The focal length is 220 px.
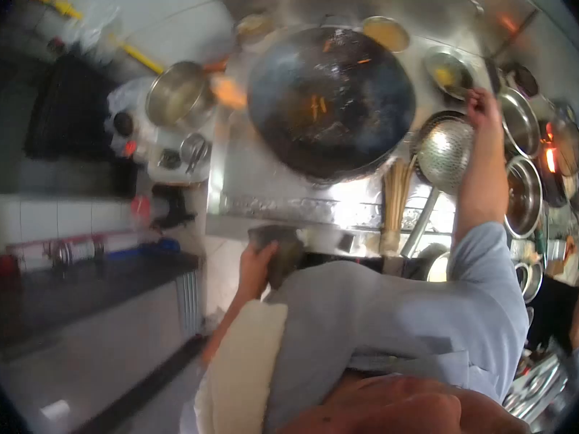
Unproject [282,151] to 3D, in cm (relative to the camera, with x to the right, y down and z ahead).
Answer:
(-2.1, -18.9, 61.9)

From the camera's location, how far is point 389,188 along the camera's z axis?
576 mm

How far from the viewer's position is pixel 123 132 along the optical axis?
895 millimetres

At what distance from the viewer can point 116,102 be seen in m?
0.817

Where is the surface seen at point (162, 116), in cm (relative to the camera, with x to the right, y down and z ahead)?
(-54.4, -42.1, 76.2)

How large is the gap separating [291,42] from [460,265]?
69.3 centimetres

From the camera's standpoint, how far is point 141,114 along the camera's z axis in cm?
91.9

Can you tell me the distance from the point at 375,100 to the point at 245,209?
529 millimetres

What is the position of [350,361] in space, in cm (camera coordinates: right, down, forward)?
(5.9, 14.3, 17.9)

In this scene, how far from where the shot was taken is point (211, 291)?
1414 millimetres

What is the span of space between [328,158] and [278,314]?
1.526 ft

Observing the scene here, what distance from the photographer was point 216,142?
725 mm

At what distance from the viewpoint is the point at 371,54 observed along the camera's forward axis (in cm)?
49.4

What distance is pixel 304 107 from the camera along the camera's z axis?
0.579m

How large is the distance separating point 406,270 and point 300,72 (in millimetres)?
904

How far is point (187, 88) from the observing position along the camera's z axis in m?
0.671

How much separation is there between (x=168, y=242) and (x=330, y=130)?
1.246m

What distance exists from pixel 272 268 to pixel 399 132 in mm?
460
